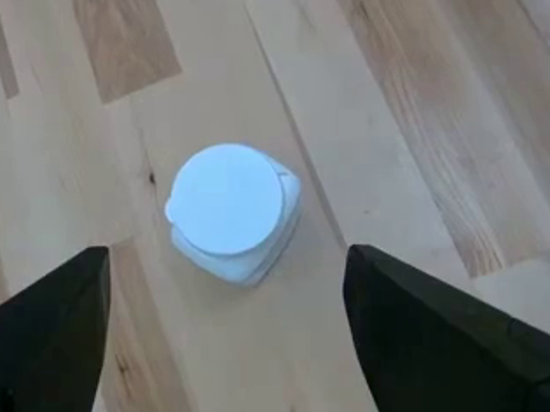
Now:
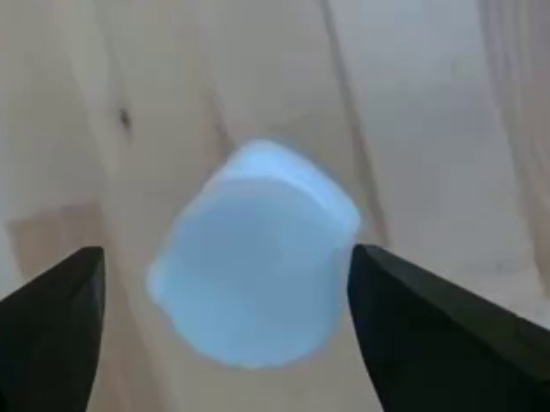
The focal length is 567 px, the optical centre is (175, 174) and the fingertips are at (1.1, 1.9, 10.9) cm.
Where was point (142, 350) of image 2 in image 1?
[169, 354]
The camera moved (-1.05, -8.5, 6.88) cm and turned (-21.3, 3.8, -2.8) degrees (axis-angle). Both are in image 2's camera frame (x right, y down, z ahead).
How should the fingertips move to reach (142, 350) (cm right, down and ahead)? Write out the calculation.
Match in image 1: (169, 354)
Lens distortion: small
Corrected for the turn = (169, 354) rotated by (21.3, -3.8, 2.8) degrees = (129, 136)
Parallax in y = 136 - 350 = -214 px
Pixels from centre = 136 - 174 = -38 px
Depth = (focal length * move down - pixels from centre * move ahead) / parallax = (567 * (-8.5) - (-38) * 6.88) / (-214) = (-4819.5 - (-261.44)) / (-214) = -4558.06 / (-214) = 21.3 cm
Right of the camera = (x - centre x) * depth / focal length = (142 - 175) * 21.3 / 567 = -1.2 cm
Down from the camera = (y - centre y) * depth / focal length = (350 - 174) * 21.3 / 567 = 6.6 cm
Offset = (right, down, depth) - fingertips = (-1.2, 6.6, 21.3) - (1.1, 1.9, 10.9) = (-2.3, 4.7, 10.4) cm
Between the fingers? no
